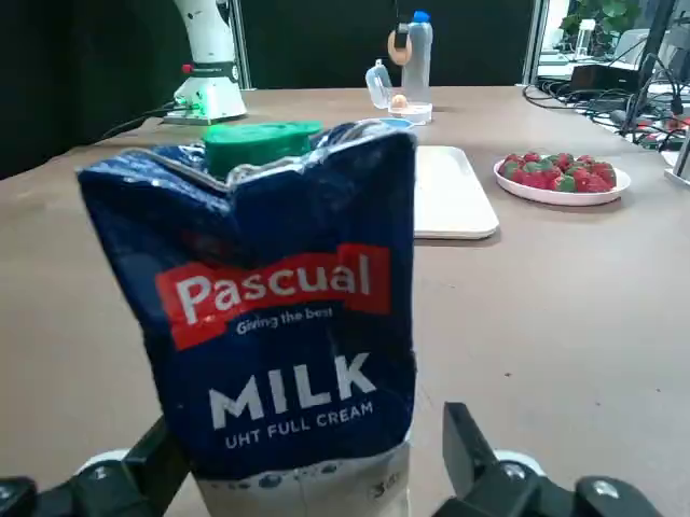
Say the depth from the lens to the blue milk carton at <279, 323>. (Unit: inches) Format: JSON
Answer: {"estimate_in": 3.8}
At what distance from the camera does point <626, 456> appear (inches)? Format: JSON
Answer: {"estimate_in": 9.3}
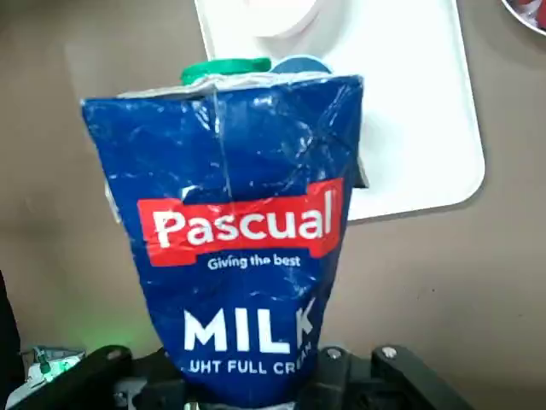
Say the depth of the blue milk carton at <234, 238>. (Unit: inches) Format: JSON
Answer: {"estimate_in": 3.0}
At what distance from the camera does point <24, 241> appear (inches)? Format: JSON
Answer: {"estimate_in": 24.5}
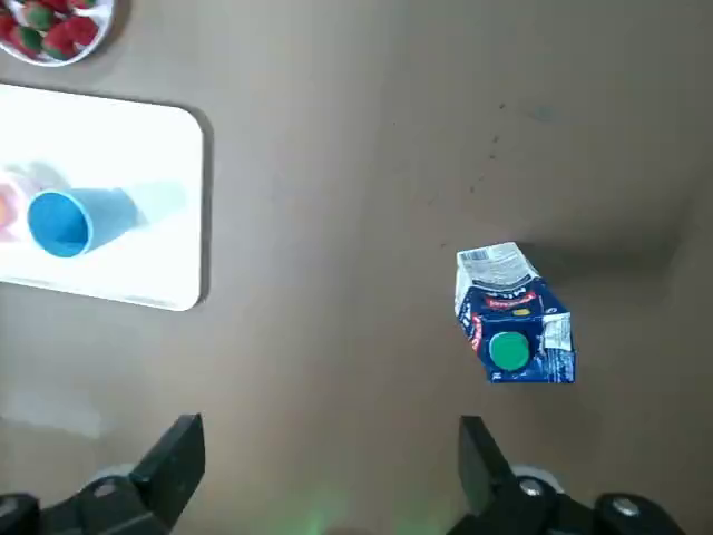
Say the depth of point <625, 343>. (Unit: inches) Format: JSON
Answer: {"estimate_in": 21.6}
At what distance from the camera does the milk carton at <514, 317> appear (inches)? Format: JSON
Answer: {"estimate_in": 14.2}
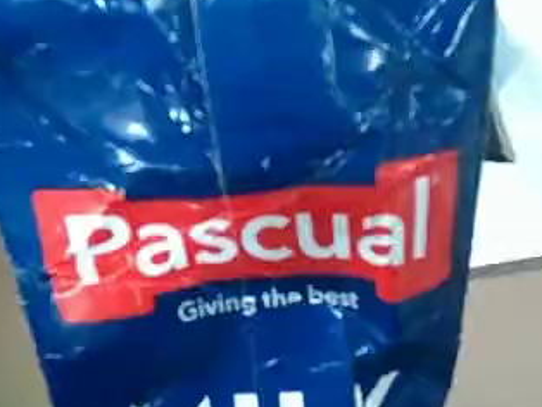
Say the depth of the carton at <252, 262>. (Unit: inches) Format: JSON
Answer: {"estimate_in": 3.1}
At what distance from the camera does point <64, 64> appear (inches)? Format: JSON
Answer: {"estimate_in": 2.9}
